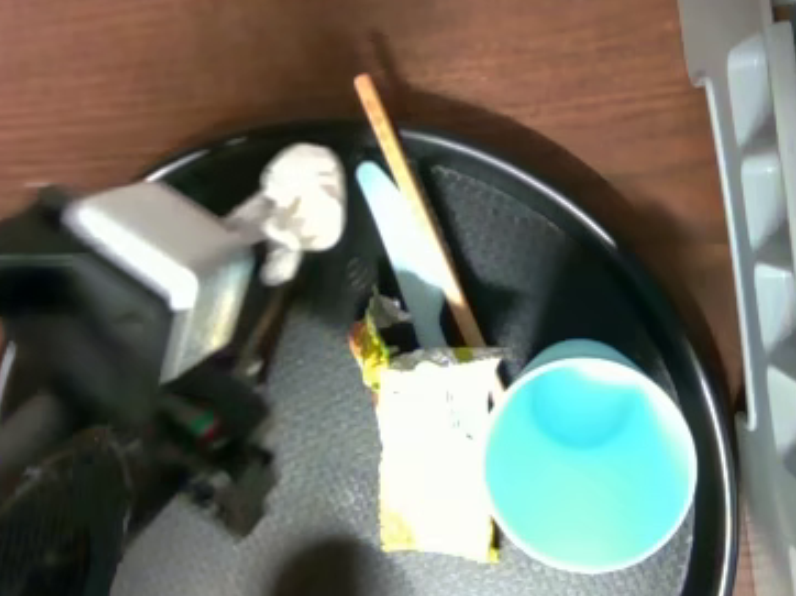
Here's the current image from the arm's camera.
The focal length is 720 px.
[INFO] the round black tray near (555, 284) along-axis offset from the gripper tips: 220mm.
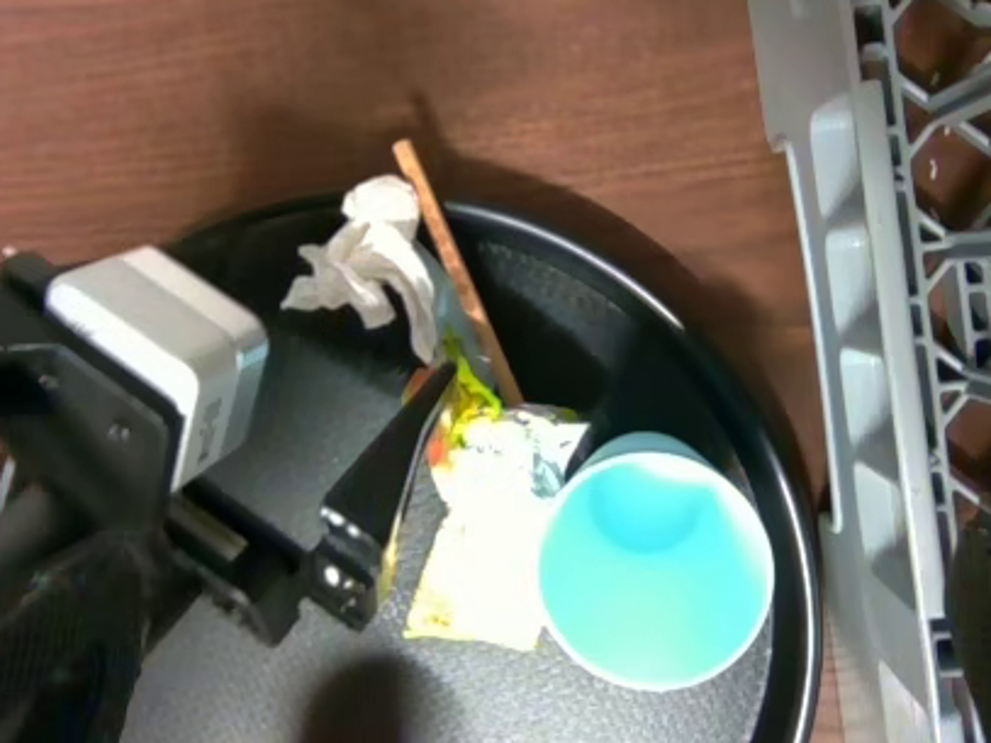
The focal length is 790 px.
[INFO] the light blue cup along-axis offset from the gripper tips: 174mm.
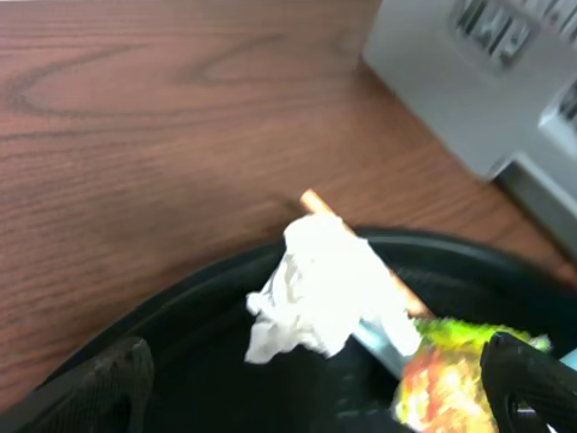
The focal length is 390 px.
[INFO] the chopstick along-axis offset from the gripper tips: 105mm.
